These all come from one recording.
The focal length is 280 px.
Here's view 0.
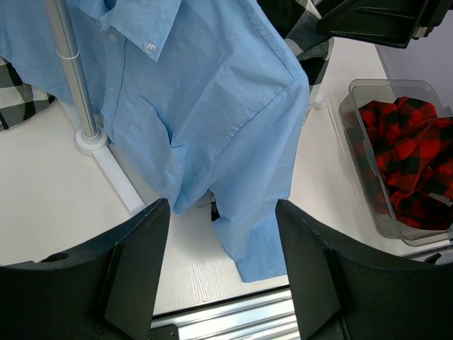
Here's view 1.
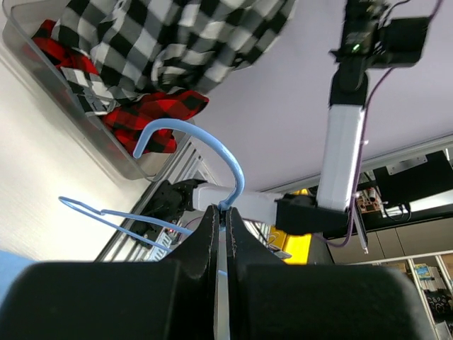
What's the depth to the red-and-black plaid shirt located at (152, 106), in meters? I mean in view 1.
Around 0.537 metres.
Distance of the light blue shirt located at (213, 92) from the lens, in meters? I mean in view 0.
Around 0.267 metres.
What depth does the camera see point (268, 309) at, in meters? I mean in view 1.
Around 0.031 metres.
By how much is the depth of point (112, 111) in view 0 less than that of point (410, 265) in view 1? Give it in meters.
3.090 metres.
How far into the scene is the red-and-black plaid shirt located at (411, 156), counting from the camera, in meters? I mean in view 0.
Around 0.583 metres.
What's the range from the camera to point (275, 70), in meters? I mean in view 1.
Around 0.733 metres.
